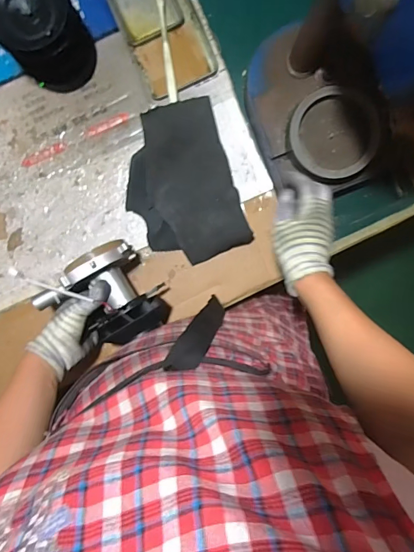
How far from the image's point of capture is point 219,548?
15.2cm

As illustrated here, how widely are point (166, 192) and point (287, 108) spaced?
8.70 inches

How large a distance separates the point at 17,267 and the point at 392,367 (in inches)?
21.89

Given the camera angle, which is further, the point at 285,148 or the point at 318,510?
the point at 285,148

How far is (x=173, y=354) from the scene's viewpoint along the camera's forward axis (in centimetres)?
36.4

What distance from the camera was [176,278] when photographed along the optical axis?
627mm

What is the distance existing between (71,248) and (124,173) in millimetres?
148

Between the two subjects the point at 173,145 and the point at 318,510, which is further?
the point at 173,145

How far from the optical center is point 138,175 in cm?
60.4

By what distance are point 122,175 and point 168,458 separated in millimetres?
500

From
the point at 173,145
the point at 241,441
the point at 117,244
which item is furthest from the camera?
the point at 173,145

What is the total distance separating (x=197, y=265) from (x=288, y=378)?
26.7 centimetres

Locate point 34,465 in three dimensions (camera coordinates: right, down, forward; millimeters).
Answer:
(-102, 113, 228)

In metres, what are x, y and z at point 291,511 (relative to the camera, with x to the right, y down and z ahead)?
(0.038, 0.105, 0.168)

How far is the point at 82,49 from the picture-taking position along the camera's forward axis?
560 millimetres

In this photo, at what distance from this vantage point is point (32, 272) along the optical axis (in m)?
0.62

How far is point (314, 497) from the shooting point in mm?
167

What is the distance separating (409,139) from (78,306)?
1.858 ft

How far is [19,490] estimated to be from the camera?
0.21 meters

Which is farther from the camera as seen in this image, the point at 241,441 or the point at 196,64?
the point at 196,64

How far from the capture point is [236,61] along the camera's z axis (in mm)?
607

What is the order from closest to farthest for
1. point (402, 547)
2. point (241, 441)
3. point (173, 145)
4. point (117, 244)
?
point (402, 547), point (241, 441), point (117, 244), point (173, 145)

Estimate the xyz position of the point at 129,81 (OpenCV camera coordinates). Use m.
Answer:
(-0.122, -0.307, 0.608)
